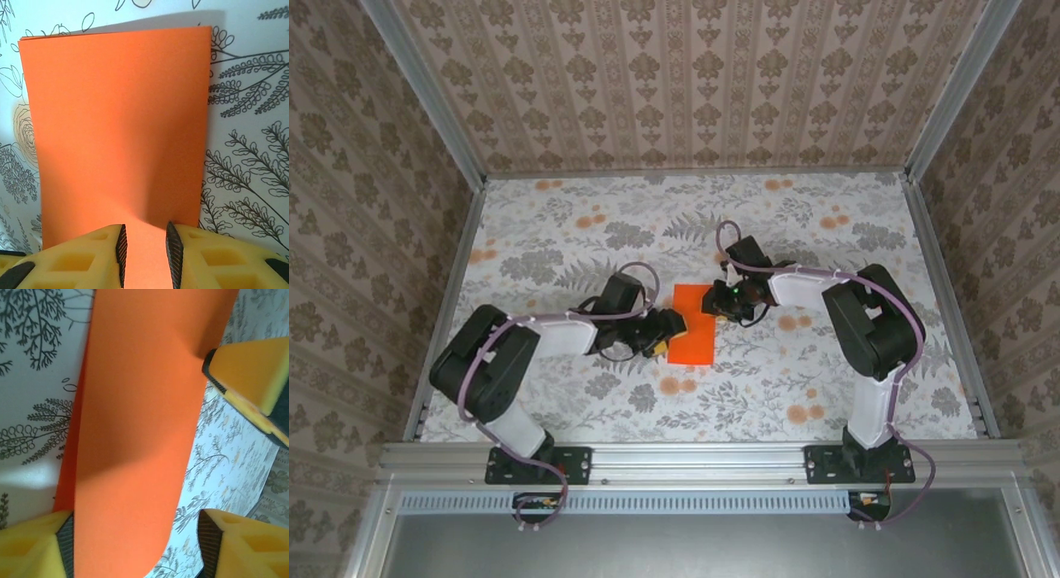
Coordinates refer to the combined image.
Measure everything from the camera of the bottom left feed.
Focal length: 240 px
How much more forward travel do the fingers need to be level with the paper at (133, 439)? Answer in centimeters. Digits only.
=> 3.0
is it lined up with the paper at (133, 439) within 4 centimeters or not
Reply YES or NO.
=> YES
